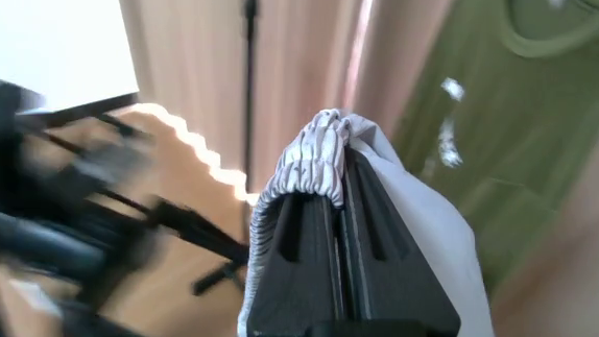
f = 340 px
The scene depth at the spot at (185,167) is 1.42 m.
Between the spot at (274,140) and the spot at (162,166), the one that comes first in depth is the spot at (274,140).
Measured point to point, the spot at (274,140) and the spot at (224,163) are 0.32 m apart.
Measured point to point, the spot at (365,48) and the spot at (46,40) are 1.46 m apart.
The spot at (233,193) has a depth from the camera of 1.32 m.
Taking depth into account, the spot at (185,167) and the spot at (162,166) are 0.10 m apart.
The camera is separated from the spot at (224,163) by 1.26 m.
